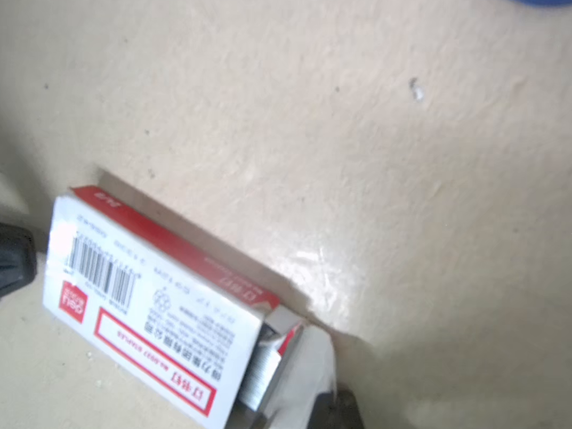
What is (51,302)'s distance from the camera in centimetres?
12.2

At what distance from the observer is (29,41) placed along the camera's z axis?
0.400 feet

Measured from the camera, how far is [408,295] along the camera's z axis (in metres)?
0.08

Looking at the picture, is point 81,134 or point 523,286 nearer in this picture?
point 523,286

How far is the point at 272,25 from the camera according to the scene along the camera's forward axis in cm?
8.6

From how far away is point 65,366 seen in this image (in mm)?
146

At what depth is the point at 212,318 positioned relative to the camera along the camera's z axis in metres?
0.10

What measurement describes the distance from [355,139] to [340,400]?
0.195ft

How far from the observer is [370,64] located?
78 mm

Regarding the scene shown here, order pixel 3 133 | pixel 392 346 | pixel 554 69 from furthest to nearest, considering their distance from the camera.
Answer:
pixel 3 133
pixel 392 346
pixel 554 69

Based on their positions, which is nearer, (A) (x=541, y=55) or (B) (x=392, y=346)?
(A) (x=541, y=55)

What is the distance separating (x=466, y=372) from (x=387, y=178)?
0.05 metres

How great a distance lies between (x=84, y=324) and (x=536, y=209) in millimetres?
126

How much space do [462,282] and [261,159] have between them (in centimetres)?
5.6

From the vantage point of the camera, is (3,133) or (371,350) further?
(3,133)

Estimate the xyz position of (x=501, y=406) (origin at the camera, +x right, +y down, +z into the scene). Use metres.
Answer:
(0.051, 0.042, 0.078)

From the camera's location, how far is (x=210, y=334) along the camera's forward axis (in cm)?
9.7

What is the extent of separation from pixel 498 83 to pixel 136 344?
11.1cm

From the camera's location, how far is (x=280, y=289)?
99 millimetres

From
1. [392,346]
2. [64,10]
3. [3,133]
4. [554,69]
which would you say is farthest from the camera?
[3,133]

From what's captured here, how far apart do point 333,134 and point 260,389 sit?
0.06 m

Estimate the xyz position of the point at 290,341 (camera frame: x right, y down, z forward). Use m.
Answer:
(0.002, 0.030, 0.092)

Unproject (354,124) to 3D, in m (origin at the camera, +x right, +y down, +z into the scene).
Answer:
(0.016, -0.019, 0.081)
